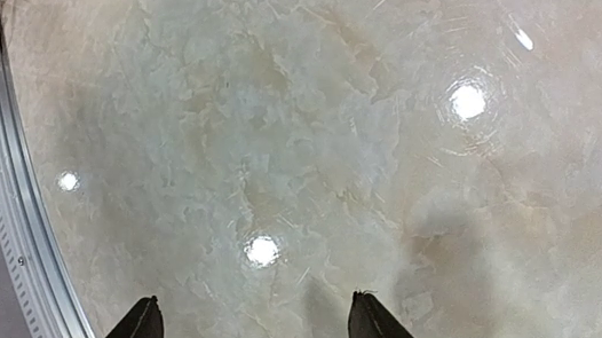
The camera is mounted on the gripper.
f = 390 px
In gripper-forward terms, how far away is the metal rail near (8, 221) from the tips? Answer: 24.7 centimeters.
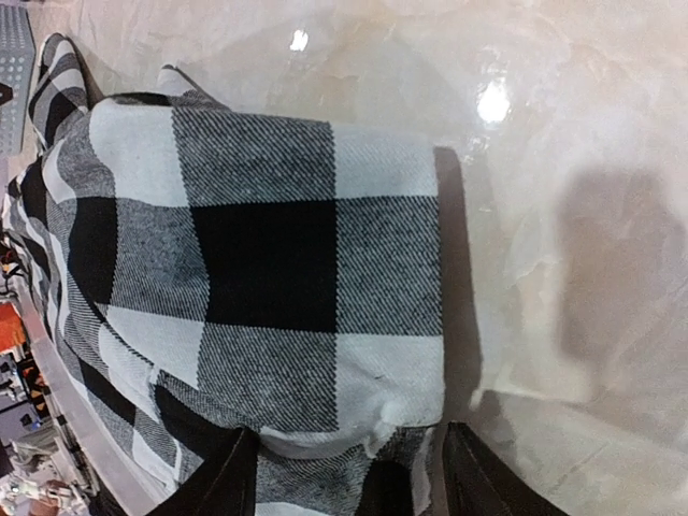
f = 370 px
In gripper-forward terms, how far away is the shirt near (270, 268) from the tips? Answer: 2.2 centimeters.
